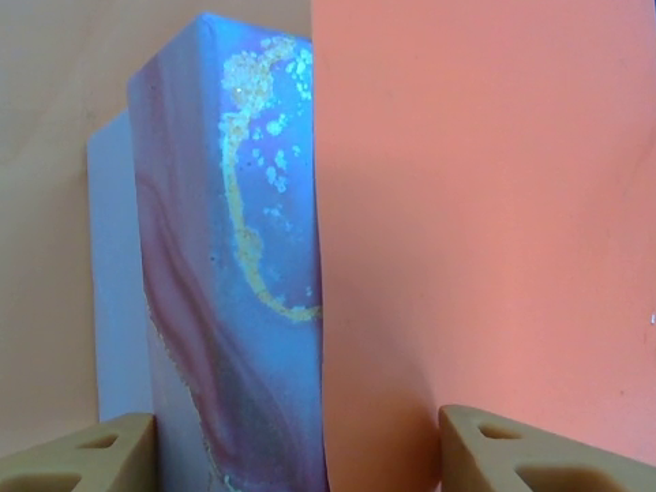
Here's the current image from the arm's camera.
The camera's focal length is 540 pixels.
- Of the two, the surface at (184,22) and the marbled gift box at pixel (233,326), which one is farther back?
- The surface at (184,22)
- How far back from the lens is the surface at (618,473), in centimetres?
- 7.0 cm
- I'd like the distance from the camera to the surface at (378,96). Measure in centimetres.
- 9.2 cm
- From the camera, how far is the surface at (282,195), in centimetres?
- 7.5 cm
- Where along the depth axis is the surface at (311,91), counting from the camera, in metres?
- 0.080 m
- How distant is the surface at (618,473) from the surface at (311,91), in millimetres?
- 66 mm
